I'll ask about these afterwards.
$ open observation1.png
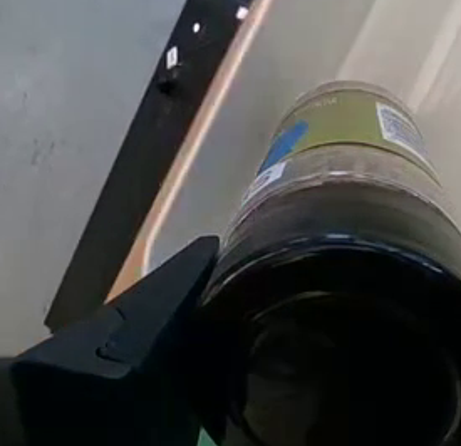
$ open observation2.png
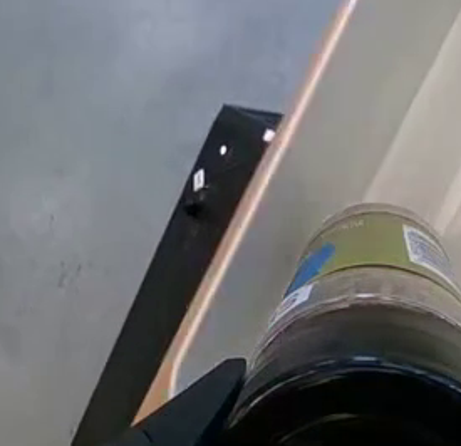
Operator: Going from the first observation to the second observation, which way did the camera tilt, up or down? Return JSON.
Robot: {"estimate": "up"}
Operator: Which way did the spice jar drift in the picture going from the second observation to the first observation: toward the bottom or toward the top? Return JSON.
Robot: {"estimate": "toward the top"}
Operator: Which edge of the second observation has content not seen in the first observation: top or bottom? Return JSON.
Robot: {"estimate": "top"}
